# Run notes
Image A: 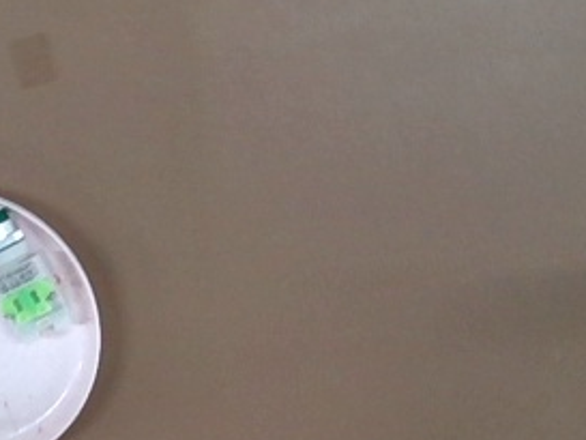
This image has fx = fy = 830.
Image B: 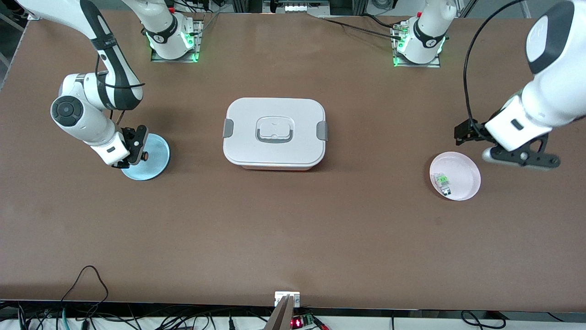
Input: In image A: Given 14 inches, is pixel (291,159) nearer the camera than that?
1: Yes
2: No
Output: 2
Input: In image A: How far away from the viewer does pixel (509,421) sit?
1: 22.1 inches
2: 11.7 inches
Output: 1
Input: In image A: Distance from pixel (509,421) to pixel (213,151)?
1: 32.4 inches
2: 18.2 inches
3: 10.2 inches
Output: 3
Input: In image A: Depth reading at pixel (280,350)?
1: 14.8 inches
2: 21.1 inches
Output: 2
